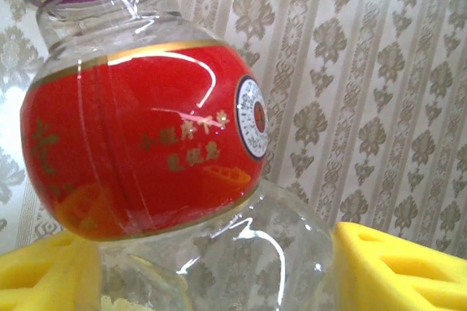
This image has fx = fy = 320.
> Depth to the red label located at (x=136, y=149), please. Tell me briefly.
Its depth is about 2.5 inches.
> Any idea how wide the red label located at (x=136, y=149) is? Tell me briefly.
It's about 1.5 inches across.
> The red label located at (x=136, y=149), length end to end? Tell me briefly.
Maybe 2.3 inches.
